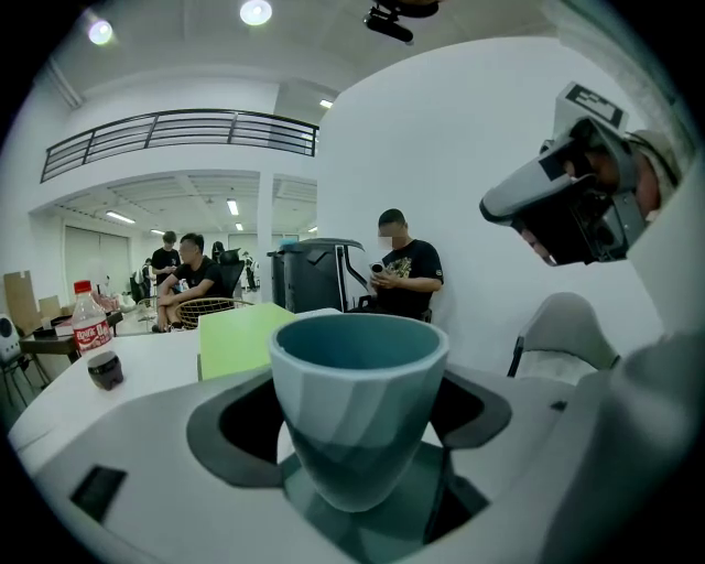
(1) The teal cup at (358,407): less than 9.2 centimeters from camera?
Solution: yes
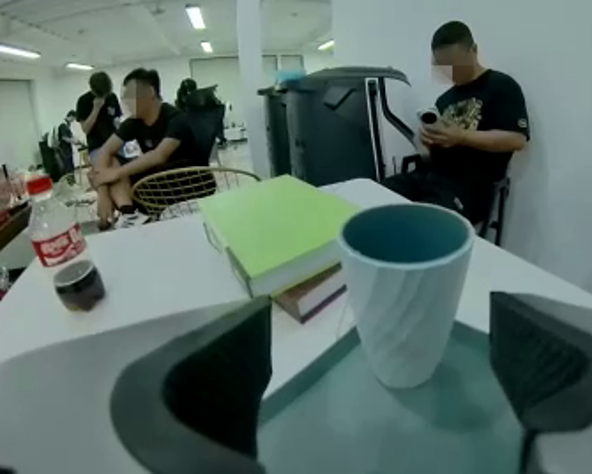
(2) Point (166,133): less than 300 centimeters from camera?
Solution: yes
